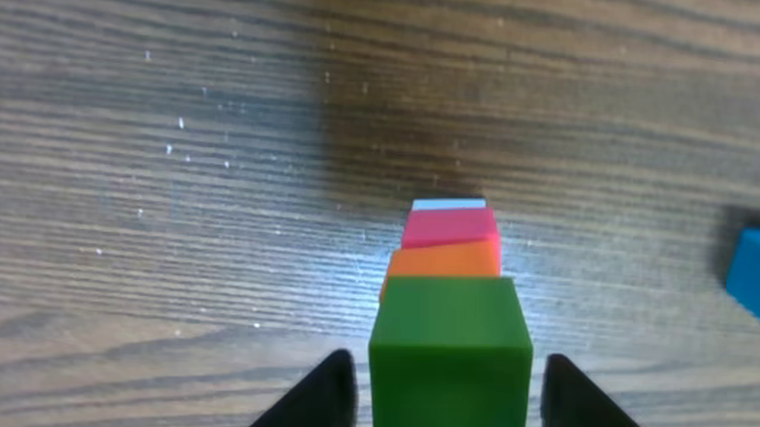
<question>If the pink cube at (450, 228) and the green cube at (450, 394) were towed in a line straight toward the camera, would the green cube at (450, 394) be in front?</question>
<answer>yes</answer>
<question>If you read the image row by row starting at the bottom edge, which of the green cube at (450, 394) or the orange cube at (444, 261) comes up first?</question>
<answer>the green cube</answer>
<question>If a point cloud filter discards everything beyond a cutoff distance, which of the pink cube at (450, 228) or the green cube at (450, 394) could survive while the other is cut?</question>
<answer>the green cube</answer>
